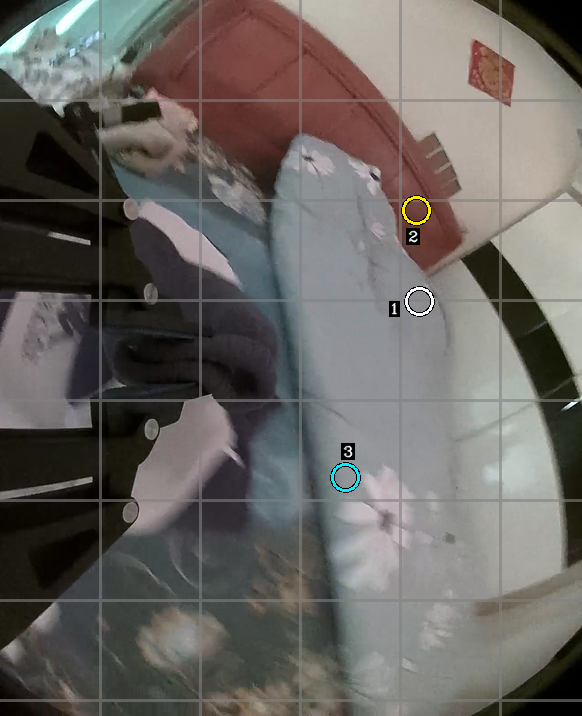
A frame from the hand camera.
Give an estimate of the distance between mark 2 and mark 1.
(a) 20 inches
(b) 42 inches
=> a
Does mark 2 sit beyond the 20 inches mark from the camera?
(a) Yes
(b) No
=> a
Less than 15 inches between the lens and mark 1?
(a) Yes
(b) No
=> b
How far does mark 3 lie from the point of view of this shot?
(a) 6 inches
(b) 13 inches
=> b
